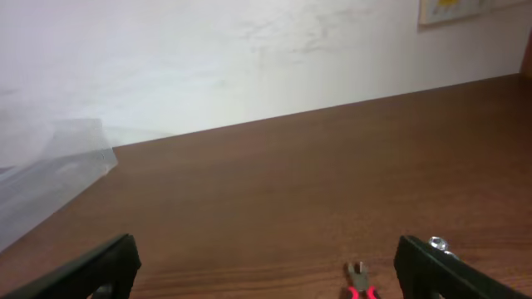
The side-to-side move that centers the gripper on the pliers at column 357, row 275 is 9 centimeters to the right.
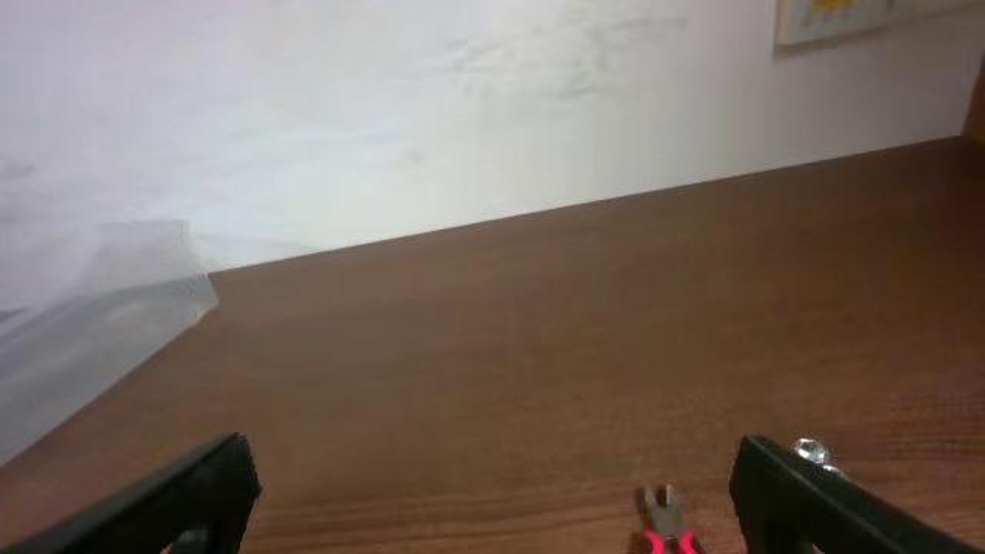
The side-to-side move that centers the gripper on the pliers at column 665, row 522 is 9 centimeters to the right.
